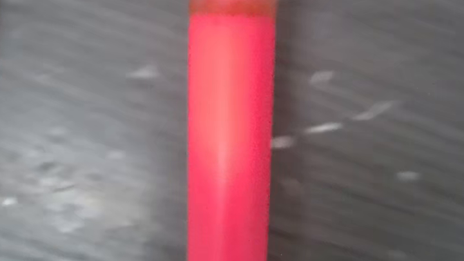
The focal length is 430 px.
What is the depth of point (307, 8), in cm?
8.3
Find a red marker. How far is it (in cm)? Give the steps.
Position in the image: (230, 186)
Endpoints: (189, 134), (270, 135)
Size in pixels = sqrt((270 - 189)^2 + (135 - 134)^2) = 81 px
Physical size: about 1.4 cm
Depth = focal length * physical size / size in pixels = 430 * 1.4 / 81 = 7.4 cm
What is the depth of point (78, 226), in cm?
9.6
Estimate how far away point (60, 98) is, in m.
0.091
